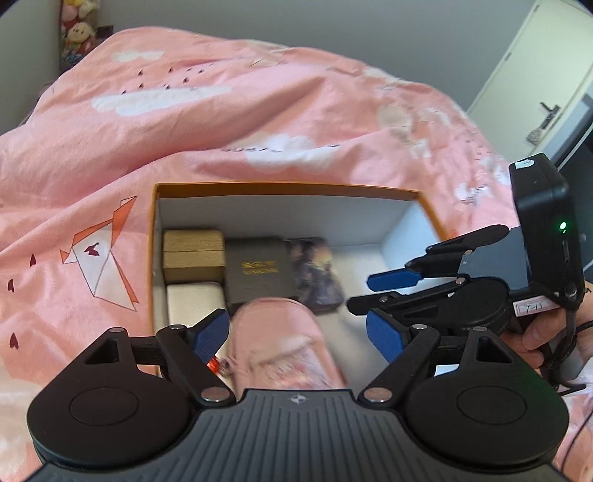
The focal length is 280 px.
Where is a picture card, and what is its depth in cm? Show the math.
Position in the image: (315, 274)
Edge pixels: (309, 238), (324, 313)
Size in the image = sqrt((324 - 309)^2 + (313 - 238)^2) = 76 px
Real size: about 9.2 cm
Distance = focal length * real size / size in the image = 280 * 9.2 / 76 = 33.9 cm
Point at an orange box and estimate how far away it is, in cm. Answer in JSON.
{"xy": [281, 187], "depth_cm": 24.7}
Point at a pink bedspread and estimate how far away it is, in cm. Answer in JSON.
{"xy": [222, 122], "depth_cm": 34.9}
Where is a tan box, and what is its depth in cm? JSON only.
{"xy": [193, 254], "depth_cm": 24.0}
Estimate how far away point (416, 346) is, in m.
0.085
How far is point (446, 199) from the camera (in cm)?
54.3
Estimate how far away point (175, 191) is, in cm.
21.4
